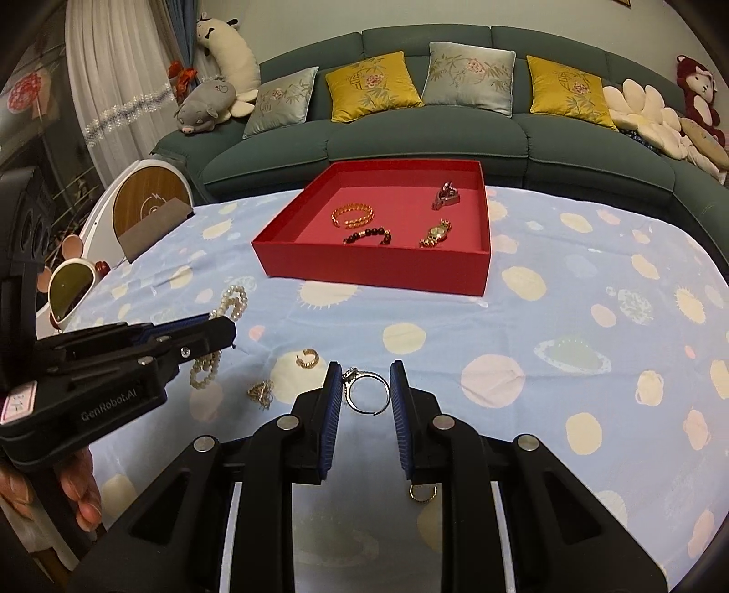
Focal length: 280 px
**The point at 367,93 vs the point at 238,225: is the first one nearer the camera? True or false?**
False.

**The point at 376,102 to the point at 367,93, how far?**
6.9 centimeters.

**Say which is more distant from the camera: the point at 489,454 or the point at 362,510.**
The point at 362,510.

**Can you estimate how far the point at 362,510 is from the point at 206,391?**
17.0 centimeters.

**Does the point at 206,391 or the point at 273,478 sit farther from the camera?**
The point at 206,391.

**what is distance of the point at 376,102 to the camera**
102.9 centimeters.

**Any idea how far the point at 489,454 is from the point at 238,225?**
48.8 centimeters.

